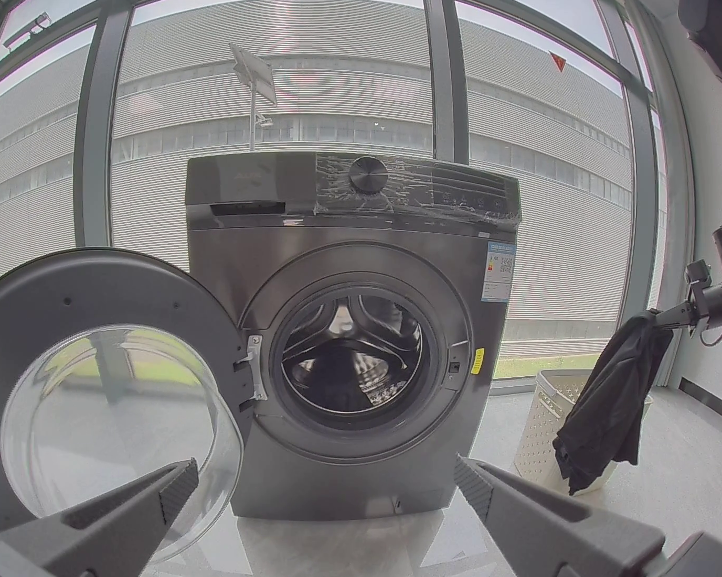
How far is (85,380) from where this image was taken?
0.611 ft

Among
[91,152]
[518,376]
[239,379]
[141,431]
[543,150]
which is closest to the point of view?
[141,431]

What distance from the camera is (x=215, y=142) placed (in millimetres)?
955

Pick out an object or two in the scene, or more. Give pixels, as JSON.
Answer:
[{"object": "drum", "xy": [352, 355]}]

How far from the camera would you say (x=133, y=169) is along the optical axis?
2.936 feet

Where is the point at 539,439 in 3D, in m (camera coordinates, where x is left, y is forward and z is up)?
(-0.572, 0.697, -0.443)

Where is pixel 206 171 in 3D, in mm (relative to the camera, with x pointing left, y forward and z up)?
(242, 388, 199)

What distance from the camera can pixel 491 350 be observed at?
532 millimetres

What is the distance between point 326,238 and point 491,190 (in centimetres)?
31.0

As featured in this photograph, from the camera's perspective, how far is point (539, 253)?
129.2cm

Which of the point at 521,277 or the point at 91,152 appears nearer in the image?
the point at 91,152

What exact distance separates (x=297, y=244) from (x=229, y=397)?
0.885 feet

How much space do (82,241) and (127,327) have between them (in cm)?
103.3

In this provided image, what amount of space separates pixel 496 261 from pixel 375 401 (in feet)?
1.21

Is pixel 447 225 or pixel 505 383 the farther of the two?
pixel 505 383

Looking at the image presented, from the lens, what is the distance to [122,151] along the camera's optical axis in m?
0.87

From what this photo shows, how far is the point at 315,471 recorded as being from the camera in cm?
51.2

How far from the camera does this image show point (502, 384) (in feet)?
4.38
